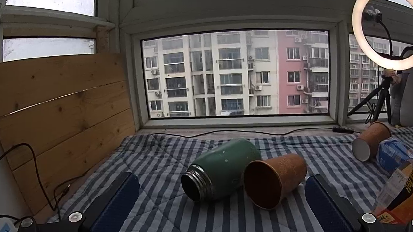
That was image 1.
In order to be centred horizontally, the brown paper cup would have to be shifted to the left.
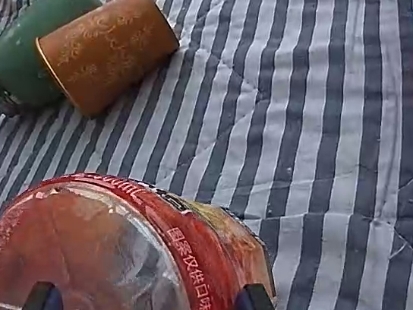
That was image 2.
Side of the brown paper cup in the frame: left.
